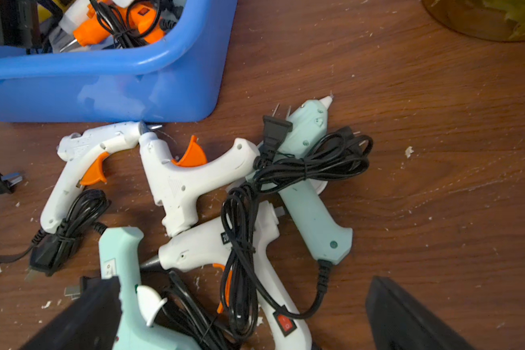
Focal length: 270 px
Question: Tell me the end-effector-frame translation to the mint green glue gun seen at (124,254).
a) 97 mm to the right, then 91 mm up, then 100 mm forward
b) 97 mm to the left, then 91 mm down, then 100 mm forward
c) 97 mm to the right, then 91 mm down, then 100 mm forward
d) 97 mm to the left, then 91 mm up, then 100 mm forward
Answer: b

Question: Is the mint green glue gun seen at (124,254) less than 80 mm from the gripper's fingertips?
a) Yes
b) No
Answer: b

